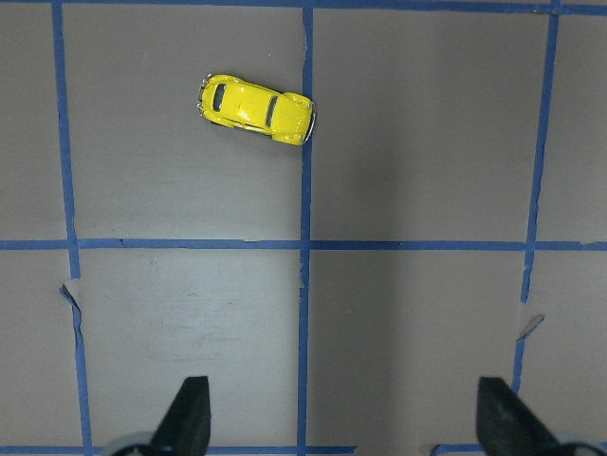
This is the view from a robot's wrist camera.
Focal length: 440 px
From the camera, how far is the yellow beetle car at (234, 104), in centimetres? 41.3 cm
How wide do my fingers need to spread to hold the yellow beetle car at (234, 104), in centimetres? 4.2 cm
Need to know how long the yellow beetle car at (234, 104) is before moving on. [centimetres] 11.3 cm
